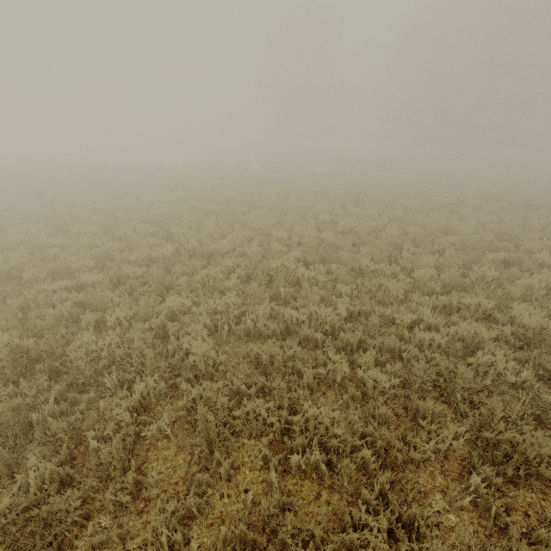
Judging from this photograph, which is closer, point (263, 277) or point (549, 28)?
point (263, 277)

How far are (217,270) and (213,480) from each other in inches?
176

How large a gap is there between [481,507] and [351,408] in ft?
5.37

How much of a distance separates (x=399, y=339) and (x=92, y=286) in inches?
280

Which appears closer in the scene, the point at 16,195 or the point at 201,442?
the point at 201,442

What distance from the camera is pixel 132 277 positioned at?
22.6 feet

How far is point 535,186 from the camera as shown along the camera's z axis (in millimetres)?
17828

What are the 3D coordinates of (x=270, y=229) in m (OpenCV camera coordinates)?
(-0.17, -1.69, 10.09)

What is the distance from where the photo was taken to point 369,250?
26.0 feet

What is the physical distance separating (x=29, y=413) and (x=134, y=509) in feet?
6.54

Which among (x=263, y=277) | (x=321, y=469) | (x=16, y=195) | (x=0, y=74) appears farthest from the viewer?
(x=0, y=74)

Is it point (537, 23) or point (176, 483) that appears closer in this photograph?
point (176, 483)

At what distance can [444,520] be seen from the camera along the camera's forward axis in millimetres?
2967

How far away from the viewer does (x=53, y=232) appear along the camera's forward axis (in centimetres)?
999

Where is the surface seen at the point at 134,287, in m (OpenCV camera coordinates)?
(-3.27, 0.29, 6.39)

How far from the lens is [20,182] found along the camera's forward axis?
17.3 metres

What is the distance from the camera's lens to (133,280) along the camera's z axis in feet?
22.5

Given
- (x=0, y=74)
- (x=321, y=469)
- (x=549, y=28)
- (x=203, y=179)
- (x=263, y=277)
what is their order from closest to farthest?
1. (x=321, y=469)
2. (x=263, y=277)
3. (x=203, y=179)
4. (x=549, y=28)
5. (x=0, y=74)

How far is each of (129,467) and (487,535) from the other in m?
3.80

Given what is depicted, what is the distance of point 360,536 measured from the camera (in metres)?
2.50

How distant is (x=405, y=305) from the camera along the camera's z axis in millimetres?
6133
